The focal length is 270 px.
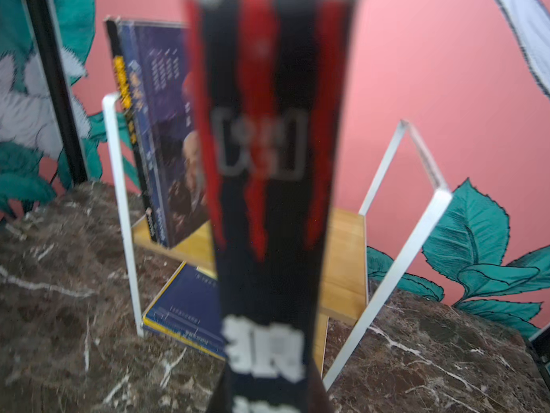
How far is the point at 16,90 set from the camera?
559mm

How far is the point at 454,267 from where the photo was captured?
589 mm

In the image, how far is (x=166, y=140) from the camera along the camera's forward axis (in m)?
0.256

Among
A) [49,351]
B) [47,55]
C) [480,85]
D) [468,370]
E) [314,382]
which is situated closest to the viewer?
[314,382]

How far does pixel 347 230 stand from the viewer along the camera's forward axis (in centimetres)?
40.5

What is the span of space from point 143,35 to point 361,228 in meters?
0.354

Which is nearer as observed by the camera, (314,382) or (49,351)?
(314,382)

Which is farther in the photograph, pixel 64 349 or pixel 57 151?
pixel 57 151

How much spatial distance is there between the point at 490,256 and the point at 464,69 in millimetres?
347

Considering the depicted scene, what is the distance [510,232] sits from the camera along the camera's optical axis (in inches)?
20.68

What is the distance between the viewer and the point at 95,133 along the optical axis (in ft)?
2.234

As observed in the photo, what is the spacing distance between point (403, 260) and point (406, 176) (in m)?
0.351

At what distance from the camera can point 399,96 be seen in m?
0.478

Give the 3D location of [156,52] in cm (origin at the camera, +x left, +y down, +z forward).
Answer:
(10.0, -12.2, 22.2)

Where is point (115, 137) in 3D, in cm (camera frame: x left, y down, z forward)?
(15.0, -6.1, 24.7)

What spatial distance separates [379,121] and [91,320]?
600mm

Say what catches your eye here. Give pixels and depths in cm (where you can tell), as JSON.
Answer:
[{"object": "shelf", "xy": [124, 205], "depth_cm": 28.6}, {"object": "dark book", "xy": [268, 164]}]

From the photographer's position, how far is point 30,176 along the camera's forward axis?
63.4 cm
